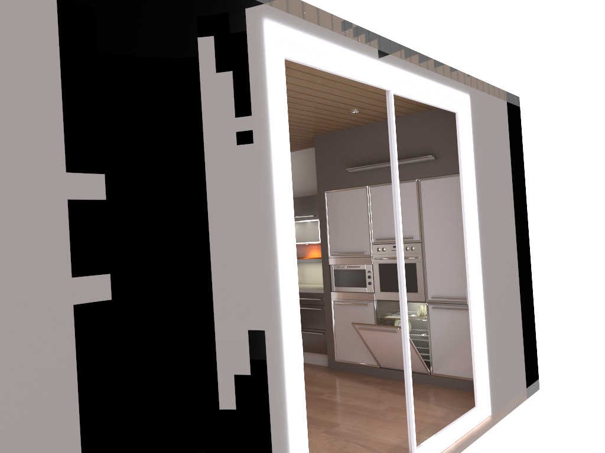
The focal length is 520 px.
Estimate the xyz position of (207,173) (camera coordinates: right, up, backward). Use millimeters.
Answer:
(-404, 225, -2234)

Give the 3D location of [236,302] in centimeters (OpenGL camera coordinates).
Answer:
(-29, -34, -231)

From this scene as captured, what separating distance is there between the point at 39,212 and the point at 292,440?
1.58 m

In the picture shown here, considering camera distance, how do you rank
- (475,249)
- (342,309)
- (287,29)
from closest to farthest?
(287,29) → (475,249) → (342,309)

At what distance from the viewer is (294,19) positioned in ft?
8.91

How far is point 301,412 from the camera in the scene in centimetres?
262

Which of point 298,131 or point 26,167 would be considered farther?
point 298,131

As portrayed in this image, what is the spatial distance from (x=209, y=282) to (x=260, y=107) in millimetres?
871

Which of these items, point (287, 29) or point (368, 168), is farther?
point (368, 168)

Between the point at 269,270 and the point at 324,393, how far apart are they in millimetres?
3023

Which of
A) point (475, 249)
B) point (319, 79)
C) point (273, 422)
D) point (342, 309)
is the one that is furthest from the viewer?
point (342, 309)

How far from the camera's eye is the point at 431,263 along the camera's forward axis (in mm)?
5140

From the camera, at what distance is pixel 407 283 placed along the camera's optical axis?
5308mm

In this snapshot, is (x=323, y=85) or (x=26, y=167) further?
(x=323, y=85)

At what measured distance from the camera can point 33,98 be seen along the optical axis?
172cm

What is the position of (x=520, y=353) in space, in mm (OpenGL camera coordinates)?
(2015, -1170, -4835)

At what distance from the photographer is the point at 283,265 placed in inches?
100

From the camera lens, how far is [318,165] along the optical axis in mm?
6046

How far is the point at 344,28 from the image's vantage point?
9.99 feet

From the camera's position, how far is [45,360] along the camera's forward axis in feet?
5.56

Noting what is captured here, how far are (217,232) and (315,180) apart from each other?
15.3 feet

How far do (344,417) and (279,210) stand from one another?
2561 millimetres

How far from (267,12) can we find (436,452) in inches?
117
